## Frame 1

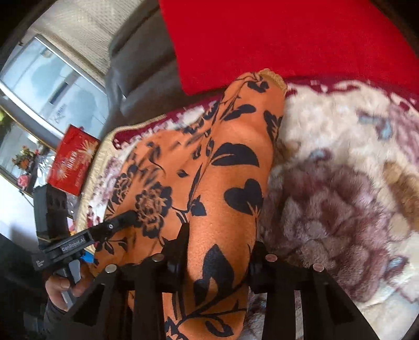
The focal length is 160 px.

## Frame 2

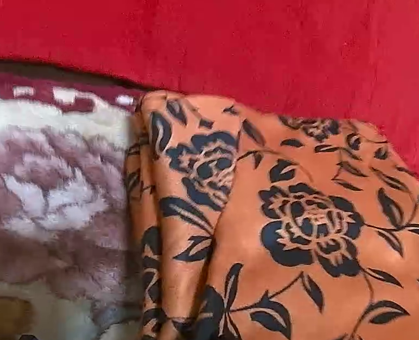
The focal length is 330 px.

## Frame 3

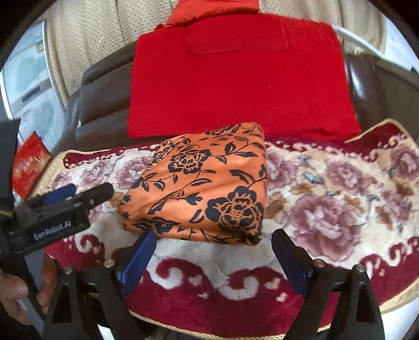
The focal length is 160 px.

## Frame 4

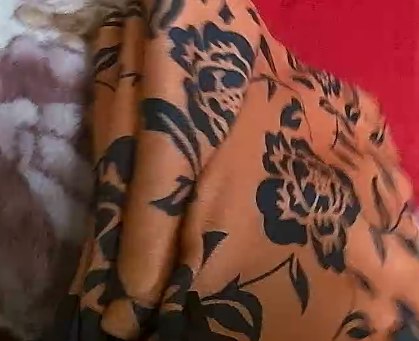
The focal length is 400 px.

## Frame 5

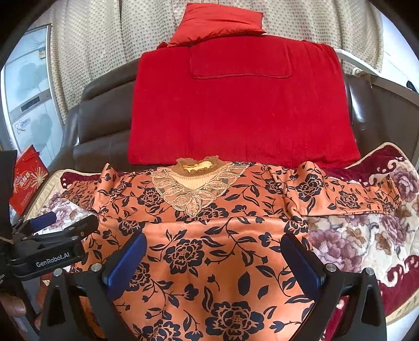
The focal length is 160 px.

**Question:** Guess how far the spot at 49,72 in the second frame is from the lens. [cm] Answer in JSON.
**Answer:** {"value_cm": 29.9}

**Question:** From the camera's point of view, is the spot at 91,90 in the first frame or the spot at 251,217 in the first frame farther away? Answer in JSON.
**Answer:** {"value": "spot at 91,90 in the first frame"}

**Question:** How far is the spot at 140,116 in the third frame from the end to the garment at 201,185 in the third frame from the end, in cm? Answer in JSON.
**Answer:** {"value_cm": 52.4}

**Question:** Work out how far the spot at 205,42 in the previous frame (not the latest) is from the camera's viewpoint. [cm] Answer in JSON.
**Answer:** {"value_cm": 15.8}

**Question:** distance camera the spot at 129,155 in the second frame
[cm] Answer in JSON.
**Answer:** {"value_cm": 22.7}

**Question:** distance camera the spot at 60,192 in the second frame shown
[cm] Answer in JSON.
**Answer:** {"value_cm": 18.0}

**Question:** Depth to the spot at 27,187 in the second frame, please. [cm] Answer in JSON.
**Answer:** {"value_cm": 17.1}

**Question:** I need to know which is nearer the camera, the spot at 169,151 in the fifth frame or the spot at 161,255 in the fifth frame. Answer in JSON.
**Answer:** {"value": "spot at 161,255 in the fifth frame"}

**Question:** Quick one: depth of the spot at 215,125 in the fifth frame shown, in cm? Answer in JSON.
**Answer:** {"value_cm": 50.8}

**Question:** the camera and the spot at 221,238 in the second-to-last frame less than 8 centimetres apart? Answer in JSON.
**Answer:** {"value": false}

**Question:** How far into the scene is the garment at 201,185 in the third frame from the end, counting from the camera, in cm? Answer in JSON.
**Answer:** {"value_cm": 22.7}

